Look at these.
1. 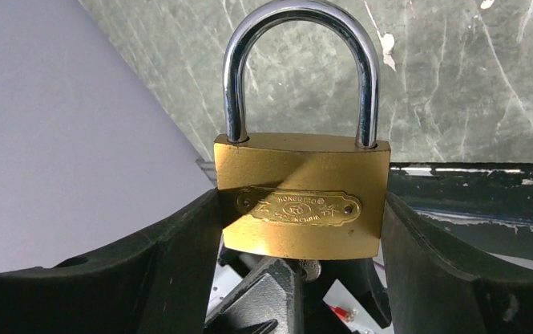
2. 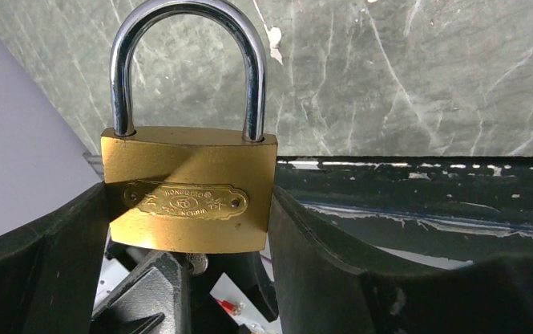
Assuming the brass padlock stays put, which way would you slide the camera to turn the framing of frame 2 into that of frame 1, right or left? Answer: left
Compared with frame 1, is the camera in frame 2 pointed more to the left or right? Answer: right
